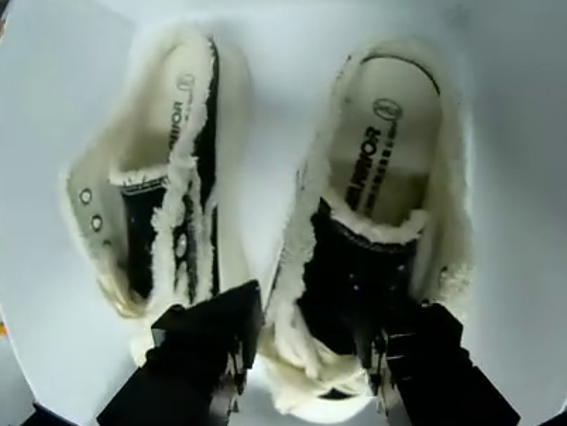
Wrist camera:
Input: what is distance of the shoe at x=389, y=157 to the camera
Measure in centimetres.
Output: 16.1 centimetres
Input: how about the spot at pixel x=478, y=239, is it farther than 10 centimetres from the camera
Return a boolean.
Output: true
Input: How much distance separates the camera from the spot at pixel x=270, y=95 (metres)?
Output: 0.200 metres
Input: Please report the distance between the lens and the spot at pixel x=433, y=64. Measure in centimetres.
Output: 14.1 centimetres
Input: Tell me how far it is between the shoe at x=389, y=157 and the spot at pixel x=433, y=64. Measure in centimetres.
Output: 6.3 centimetres
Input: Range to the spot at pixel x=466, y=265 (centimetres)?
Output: 9.8 centimetres
